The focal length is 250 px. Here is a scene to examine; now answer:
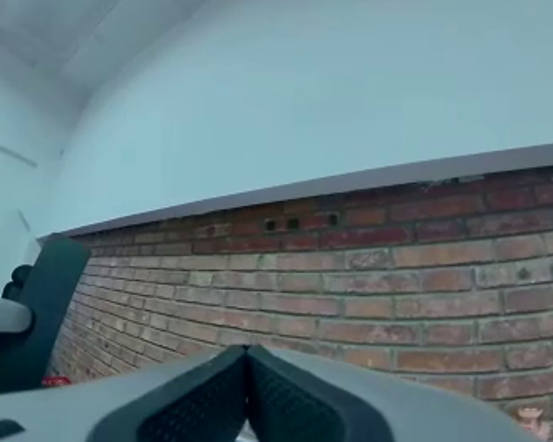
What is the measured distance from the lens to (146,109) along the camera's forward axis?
1.247 meters

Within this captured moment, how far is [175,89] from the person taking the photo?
1.148 m

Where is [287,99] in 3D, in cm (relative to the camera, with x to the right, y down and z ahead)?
(3.8, -37.0, 73.1)

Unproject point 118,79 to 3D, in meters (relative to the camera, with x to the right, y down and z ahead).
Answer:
(-1.446, -1.348, 1.905)

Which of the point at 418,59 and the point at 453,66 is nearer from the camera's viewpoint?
the point at 453,66

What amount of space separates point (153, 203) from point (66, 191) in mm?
1351

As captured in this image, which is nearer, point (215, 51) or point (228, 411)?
point (228, 411)

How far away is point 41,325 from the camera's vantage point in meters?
0.155

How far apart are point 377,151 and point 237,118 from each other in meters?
0.487

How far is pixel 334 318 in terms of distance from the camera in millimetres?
593

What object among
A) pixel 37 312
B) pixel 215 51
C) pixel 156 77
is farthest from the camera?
pixel 156 77

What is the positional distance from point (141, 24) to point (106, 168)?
1.364 metres

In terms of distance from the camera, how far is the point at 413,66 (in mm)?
568

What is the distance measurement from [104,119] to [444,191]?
2170mm

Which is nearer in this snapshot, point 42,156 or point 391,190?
point 391,190

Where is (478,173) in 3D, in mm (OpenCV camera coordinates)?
(461, -108, 501)

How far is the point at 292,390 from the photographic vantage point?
7.9cm

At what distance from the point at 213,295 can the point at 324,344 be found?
0.382 meters

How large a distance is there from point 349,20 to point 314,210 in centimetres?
66.9

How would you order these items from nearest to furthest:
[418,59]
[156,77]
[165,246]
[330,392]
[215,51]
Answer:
[330,392]
[418,59]
[165,246]
[215,51]
[156,77]

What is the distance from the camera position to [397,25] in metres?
0.630

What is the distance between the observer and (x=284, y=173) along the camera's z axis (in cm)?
64.3

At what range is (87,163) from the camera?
147.9cm
